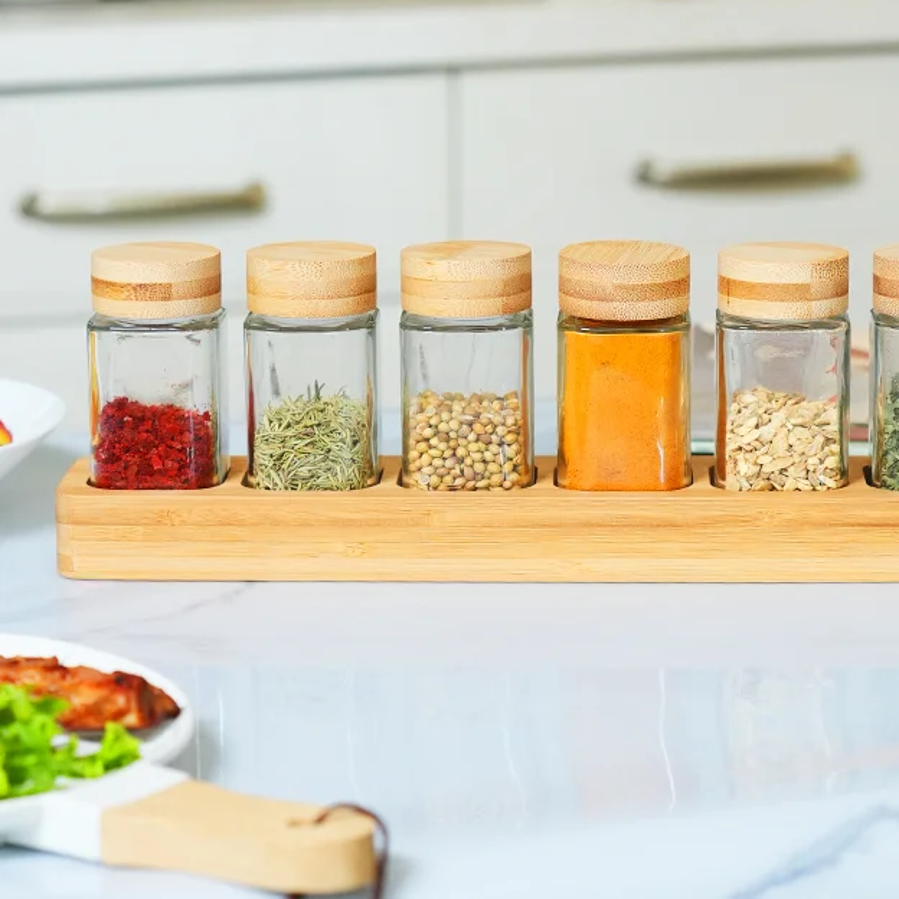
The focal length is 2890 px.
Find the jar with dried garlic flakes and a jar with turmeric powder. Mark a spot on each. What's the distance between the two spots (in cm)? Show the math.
Jar with dried garlic flakes: pixel (783, 366), depth ≈ 103.7 cm
Jar with turmeric powder: pixel (624, 366), depth ≈ 102.8 cm
Offset in the image plane ≈ 5.7 cm
Depth offset = 103.7 - 102.8 = 0.9 cm
Total distance = √(offset in the image plane² + depth offset²) = √(5.7² + 0.9²) = 5.8 cm
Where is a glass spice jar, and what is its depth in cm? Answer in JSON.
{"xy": [156, 366], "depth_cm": 103.9}
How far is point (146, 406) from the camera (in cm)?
104.3
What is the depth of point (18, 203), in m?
1.810
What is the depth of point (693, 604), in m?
1.008
